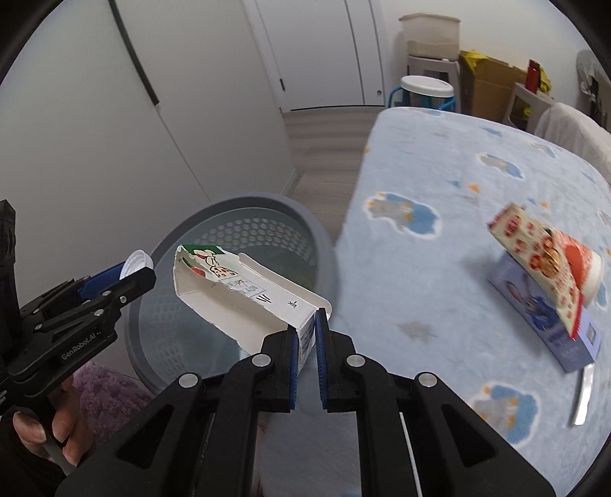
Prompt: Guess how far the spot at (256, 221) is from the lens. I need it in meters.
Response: 0.317

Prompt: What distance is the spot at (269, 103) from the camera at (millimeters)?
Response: 747

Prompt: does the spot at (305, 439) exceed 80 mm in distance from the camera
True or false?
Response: true

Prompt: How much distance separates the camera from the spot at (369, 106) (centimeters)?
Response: 147.1

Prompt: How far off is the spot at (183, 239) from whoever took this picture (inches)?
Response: 12.1

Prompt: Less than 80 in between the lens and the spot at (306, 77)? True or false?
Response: true

